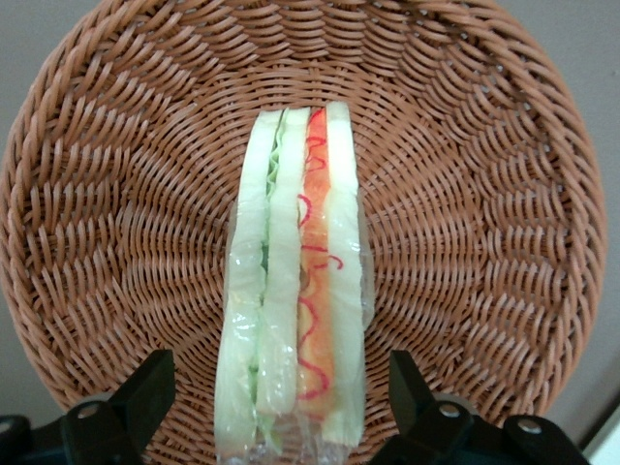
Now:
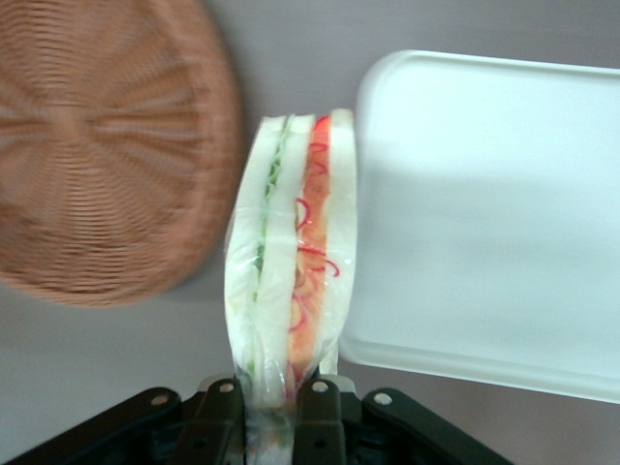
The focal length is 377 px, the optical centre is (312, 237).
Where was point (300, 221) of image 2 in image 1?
moved
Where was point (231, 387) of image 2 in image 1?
on the gripper
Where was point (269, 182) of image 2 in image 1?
moved
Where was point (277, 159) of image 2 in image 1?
moved
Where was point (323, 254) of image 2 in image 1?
moved
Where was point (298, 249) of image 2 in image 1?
moved
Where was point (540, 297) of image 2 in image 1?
out of view
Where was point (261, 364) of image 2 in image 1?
moved
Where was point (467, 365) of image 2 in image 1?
out of view
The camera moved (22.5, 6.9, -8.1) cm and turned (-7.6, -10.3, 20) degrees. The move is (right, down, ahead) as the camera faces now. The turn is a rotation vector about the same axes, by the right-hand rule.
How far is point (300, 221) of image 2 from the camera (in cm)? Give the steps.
Match in image 1: it moved, so can't triangulate
Depth by eye ≈ 14.1 cm
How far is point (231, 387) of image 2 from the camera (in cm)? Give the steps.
Match in image 1: it moves with the camera, so can't triangulate
Depth by eye ≈ 11.7 cm
